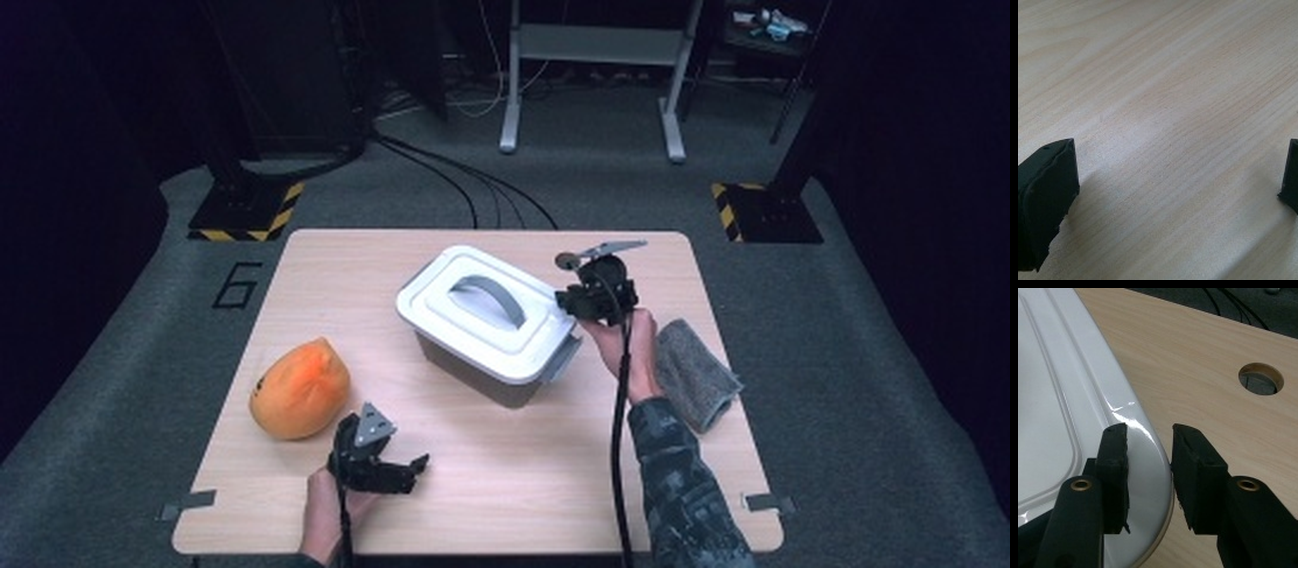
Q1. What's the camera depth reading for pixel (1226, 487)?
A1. 7.3 cm

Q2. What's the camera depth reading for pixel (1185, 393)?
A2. 29.6 cm

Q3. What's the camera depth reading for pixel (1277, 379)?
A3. 31.8 cm

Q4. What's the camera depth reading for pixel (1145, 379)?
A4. 30.5 cm

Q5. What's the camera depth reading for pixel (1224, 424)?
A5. 27.6 cm

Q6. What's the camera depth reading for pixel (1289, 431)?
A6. 27.5 cm

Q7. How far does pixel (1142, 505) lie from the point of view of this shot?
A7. 9.6 cm

